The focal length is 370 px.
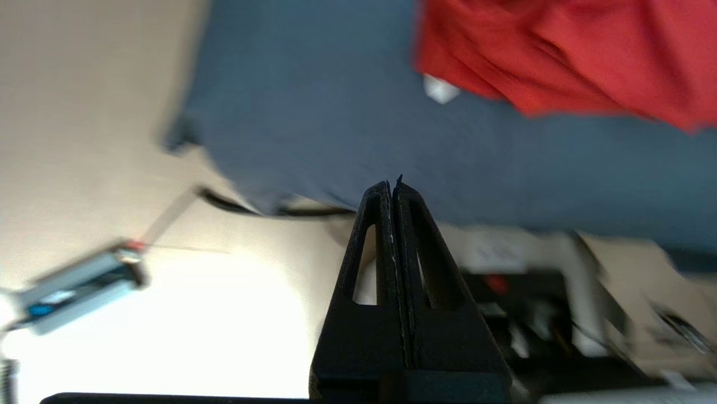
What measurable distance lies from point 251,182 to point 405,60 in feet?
0.57

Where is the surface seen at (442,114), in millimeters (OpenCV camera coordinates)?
(60, -70, 268)

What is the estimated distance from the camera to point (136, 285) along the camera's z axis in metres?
0.80

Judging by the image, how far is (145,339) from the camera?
32.39 inches

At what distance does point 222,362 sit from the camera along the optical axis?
0.85 m

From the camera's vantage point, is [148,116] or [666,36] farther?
[148,116]

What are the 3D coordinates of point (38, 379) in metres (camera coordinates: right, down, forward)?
(-0.719, 0.377, 0.803)

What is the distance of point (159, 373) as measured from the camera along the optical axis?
83.7 cm

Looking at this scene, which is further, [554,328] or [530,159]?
[554,328]

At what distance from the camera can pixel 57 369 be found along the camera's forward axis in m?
0.81

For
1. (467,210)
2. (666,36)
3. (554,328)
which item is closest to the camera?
(666,36)

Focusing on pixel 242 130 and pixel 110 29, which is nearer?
pixel 242 130

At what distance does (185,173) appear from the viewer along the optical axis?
789 millimetres

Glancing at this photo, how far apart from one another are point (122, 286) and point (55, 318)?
144 mm

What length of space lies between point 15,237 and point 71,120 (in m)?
0.29

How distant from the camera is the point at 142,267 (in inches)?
31.66

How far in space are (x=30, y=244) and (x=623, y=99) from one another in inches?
41.98

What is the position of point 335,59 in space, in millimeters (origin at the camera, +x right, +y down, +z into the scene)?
(-17, -103, 249)

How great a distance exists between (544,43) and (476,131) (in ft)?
0.23

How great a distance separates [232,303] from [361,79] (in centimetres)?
71.6

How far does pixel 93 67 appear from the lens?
747 millimetres

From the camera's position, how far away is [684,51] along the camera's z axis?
0.25 meters

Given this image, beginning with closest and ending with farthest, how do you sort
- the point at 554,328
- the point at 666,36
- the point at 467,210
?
the point at 666,36
the point at 467,210
the point at 554,328
